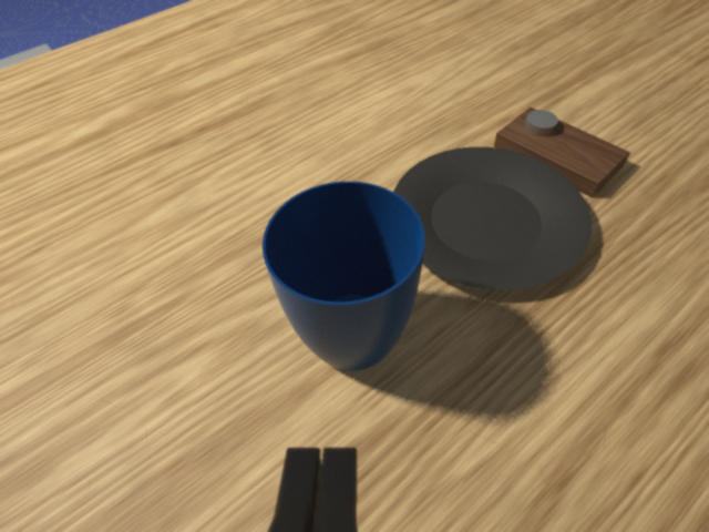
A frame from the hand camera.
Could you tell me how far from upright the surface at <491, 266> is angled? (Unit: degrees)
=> 68
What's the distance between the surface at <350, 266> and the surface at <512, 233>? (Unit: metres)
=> 0.15
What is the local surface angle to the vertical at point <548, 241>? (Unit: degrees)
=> 66
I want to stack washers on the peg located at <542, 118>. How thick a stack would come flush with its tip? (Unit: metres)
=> 0.01
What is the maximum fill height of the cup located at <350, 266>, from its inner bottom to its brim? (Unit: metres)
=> 0.11
